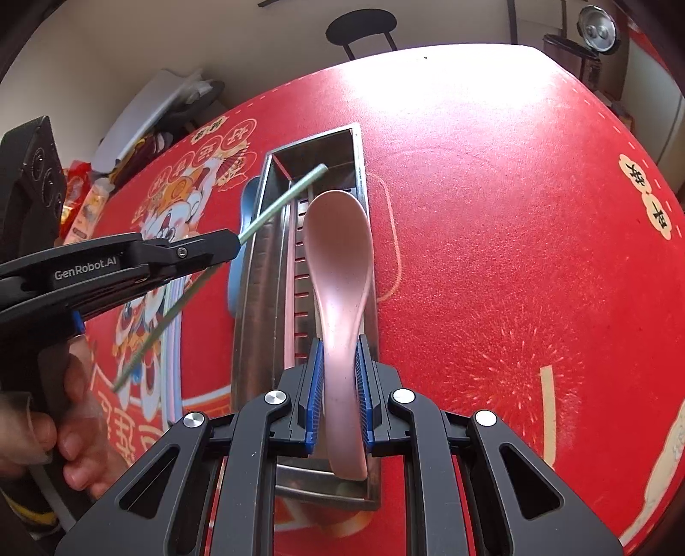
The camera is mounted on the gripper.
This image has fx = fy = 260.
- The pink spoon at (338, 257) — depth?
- 12.9 cm.
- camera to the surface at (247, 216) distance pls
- 25.0 cm.
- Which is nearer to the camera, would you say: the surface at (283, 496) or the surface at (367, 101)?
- The surface at (283, 496).
